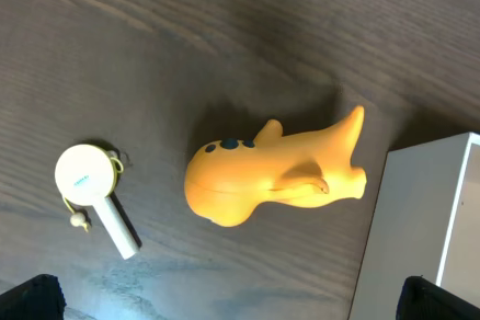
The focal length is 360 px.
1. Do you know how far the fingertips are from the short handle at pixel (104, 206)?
220 millimetres
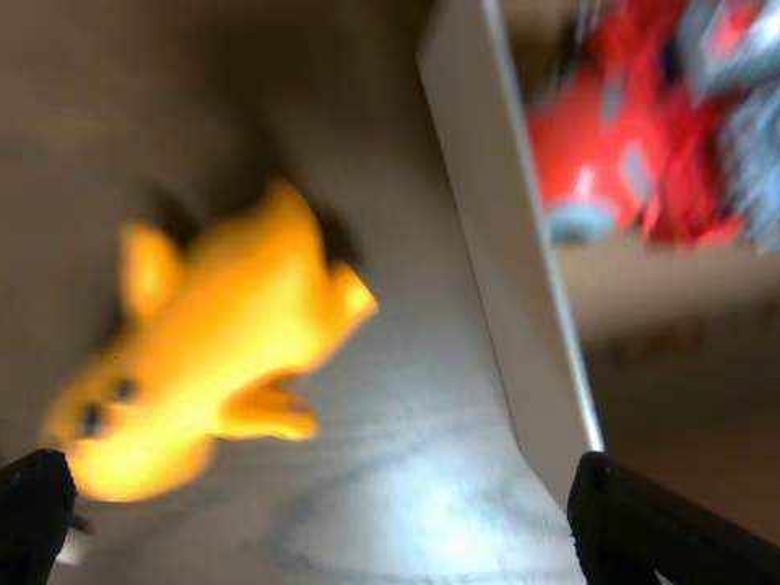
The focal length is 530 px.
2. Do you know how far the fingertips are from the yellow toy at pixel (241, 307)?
92 millimetres
